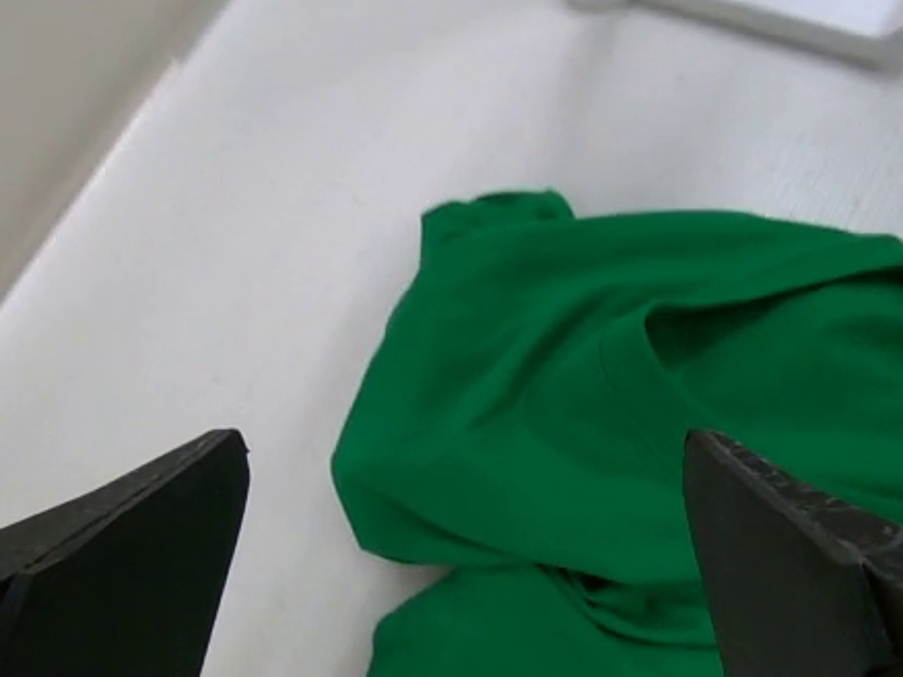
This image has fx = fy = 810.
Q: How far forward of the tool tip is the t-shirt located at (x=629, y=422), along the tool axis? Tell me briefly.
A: Something like 7.5 cm.
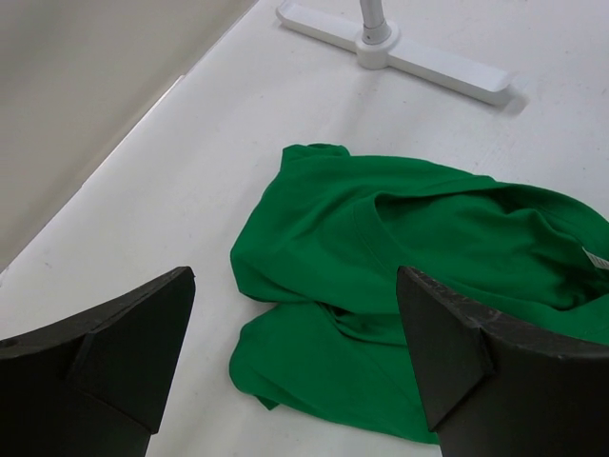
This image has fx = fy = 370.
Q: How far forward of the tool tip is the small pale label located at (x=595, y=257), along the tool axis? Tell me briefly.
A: Something like 7.7 cm.
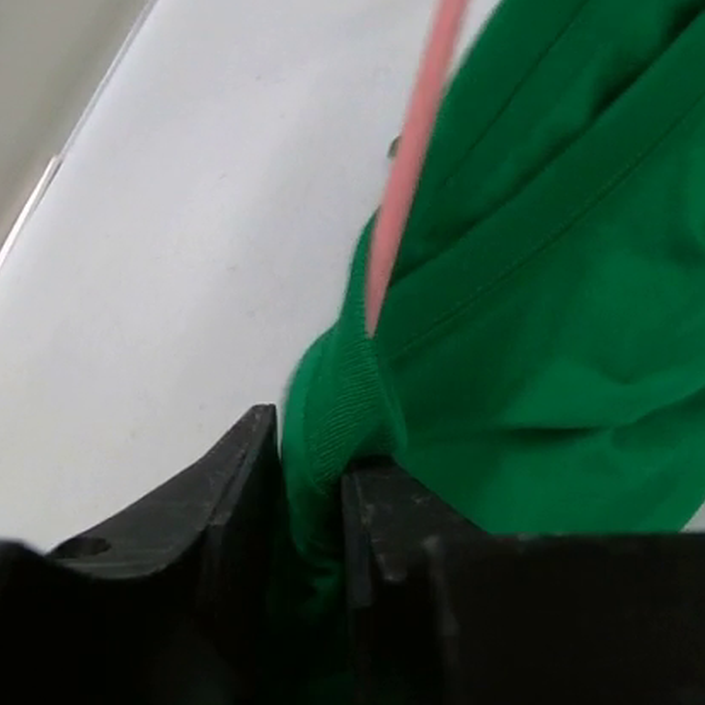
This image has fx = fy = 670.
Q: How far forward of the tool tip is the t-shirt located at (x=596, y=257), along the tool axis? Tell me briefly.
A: Something like 3.3 cm.
